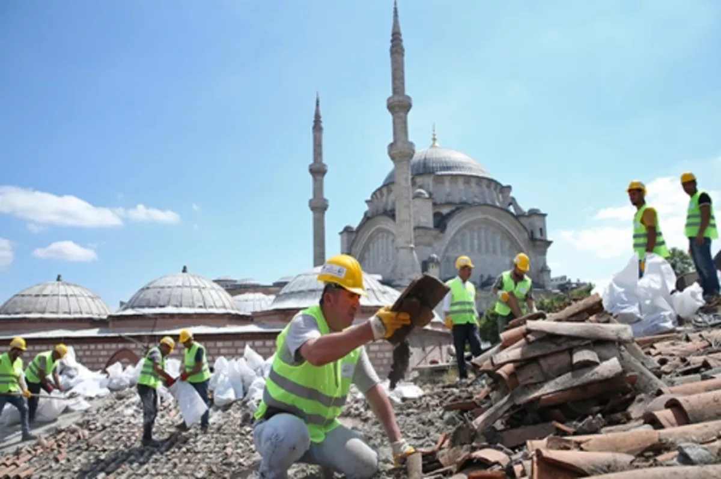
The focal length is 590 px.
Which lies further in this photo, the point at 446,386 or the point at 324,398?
the point at 446,386

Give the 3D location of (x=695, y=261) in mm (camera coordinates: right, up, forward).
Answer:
(3438, -225, 6043)

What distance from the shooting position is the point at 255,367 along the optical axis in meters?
8.83

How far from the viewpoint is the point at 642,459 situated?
2301 mm

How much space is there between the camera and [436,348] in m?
13.0

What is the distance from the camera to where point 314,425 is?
9.73ft

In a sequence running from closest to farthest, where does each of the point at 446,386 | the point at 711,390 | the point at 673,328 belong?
the point at 711,390
the point at 673,328
the point at 446,386

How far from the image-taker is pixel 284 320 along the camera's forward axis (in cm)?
1406

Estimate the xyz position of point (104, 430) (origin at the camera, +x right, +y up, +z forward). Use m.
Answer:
(-3.48, -2.59, 7.99)

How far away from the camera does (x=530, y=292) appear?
21.1 ft

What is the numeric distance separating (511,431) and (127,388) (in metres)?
8.40

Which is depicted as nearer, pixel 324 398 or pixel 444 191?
pixel 324 398

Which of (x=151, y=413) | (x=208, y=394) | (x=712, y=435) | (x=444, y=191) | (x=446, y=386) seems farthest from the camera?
(x=444, y=191)

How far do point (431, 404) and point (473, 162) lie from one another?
31002 mm

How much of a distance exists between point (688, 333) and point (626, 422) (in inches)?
86.8

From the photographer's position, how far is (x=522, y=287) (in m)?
6.16

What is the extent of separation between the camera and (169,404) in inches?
332

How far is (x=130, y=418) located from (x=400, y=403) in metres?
4.58

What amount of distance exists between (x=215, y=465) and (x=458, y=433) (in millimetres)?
3087

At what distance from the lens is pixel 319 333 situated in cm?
276

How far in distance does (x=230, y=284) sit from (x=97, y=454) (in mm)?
27055

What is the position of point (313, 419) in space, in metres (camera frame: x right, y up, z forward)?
(-0.24, -0.91, 2.96)

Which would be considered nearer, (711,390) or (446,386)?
(711,390)
